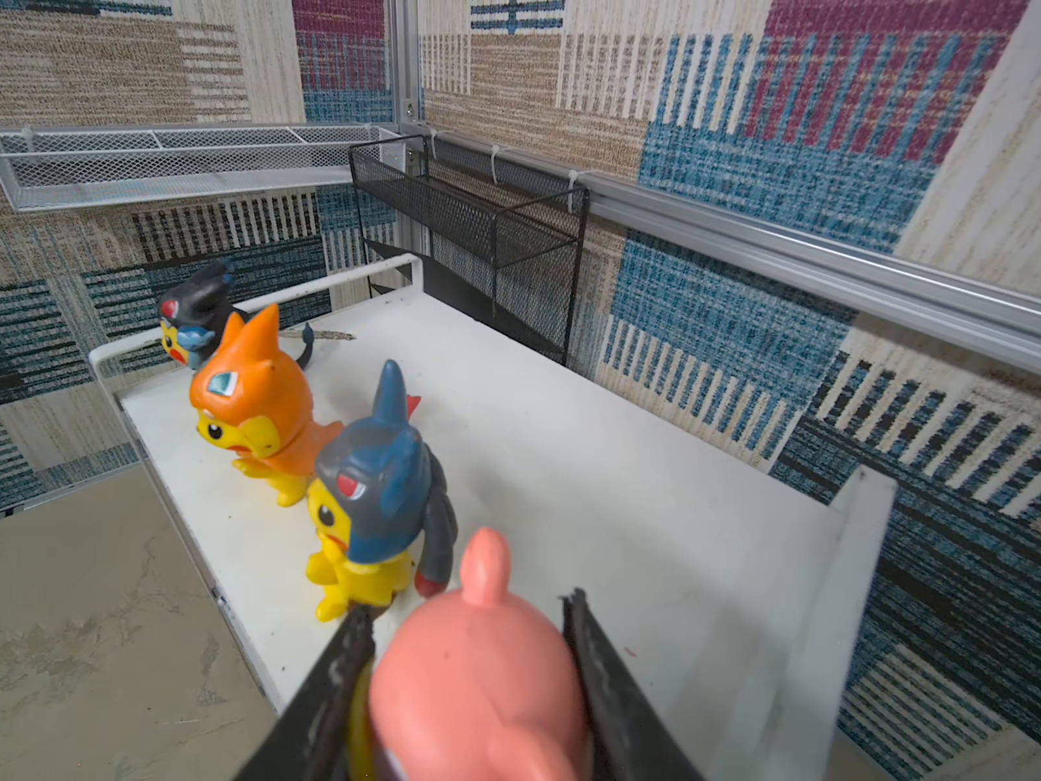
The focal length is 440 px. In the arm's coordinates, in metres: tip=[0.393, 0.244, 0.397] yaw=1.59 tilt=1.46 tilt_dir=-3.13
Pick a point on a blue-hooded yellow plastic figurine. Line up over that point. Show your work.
Blue-hooded yellow plastic figurine: at (379, 486)
Where the gripper would land: (461, 636)
Offset right in the image ≈ -0.021 m
Offset up in the image ≈ 0.030 m
Image right, in the arm's axes = (cos(yaw), sin(yaw)) = (cos(1.59), sin(1.59)) = (-0.019, 1.000)
Image up, in the arm's axes = (-sin(yaw), cos(yaw)) = (-1.000, -0.019)
Move = offset right × image right + offset up × image up = -0.021 × (-0.019, 1.000) + 0.030 × (-1.000, -0.019) = (-0.030, -0.022) m
Goal = tip + move = (0.393, 0.244) + (-0.030, -0.022) = (0.363, 0.222) m
Distance to move = √((-0.030)² + (-0.022)²) = 0.037 m
Lined up to begin with (within 0.02 m)? 0.037 ≥ 0.02, so no
